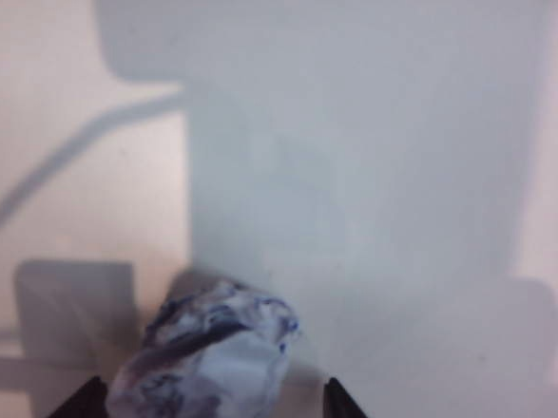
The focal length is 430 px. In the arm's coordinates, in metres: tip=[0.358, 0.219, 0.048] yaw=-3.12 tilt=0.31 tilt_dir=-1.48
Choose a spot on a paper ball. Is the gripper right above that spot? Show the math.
Paper ball: at (206, 371)
Spot straight below the gripper: (218, 394)
Error right in the picture ≈ -0.001 m
Error up in the picture ≈ 0.012 m
Picture right, in the arm's axes = (cos(yaw), sin(yaw)) = (cos(-3.12), sin(-3.12)) = (-1.000, -0.022)
Picture up, in the arm's axes = (-sin(yaw), cos(yaw)) = (0.022, -1.000)
Move = error right * picture right + error up * picture up = -0.001 * (-1.000, -0.022) + 0.012 * (0.022, -1.000) = (0.001, -0.012) m
New position = tip + move = (0.358, 0.219) + (0.001, -0.012) = (0.359, 0.207) m
Length of the move = sqrt(0.001^2 + (-0.012)^2) = 0.012 m
Lined up (within 0.02 m)? 0.012 < 0.02, so yes
